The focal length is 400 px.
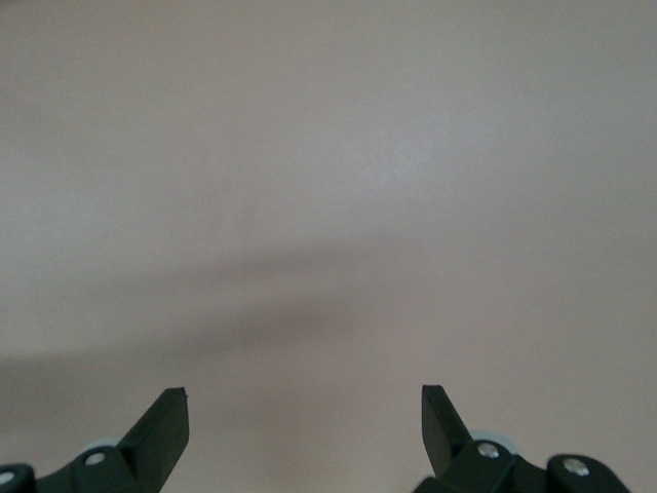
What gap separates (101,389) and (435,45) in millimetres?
695

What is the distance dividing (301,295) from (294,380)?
13.1cm

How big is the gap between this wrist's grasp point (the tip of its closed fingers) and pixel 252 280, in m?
0.423

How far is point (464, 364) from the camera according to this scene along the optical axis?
575 mm

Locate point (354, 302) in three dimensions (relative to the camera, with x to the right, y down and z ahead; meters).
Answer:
(0.034, 0.078, 0.571)

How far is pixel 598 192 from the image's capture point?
1.756 ft

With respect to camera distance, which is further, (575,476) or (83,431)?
(83,431)

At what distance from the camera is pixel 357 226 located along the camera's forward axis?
55.6cm

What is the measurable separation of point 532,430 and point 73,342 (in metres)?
0.701

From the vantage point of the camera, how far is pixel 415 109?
53.2 centimetres

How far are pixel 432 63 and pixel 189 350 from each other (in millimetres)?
532

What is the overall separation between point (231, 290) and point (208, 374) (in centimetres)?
13.6

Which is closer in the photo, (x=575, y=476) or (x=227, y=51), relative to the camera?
(x=575, y=476)

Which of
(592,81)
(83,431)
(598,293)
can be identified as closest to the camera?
(592,81)

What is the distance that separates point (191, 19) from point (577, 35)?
509mm

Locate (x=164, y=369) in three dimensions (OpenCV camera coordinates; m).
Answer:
(-0.251, 0.183, 0.596)

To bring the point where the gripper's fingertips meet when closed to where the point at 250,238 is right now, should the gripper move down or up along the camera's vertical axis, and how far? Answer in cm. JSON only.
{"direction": "up", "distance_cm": 7.3}

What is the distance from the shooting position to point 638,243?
1.778 ft

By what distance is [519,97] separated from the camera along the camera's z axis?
524mm

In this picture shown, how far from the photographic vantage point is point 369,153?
0.543m

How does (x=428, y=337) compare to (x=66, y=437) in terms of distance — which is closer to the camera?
(x=428, y=337)

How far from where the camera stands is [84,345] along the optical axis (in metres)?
0.597

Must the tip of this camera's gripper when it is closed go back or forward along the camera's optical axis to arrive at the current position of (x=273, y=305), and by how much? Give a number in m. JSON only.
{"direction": "forward", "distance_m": 0.414}

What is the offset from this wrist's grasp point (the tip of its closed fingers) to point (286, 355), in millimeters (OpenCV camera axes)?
(-54, 99, 423)

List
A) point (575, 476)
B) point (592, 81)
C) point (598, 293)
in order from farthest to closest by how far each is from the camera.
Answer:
point (598, 293) → point (592, 81) → point (575, 476)

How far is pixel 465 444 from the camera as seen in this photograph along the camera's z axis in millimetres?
112

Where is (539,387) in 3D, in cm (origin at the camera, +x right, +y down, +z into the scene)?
(30.4, 20.4, 57.5)
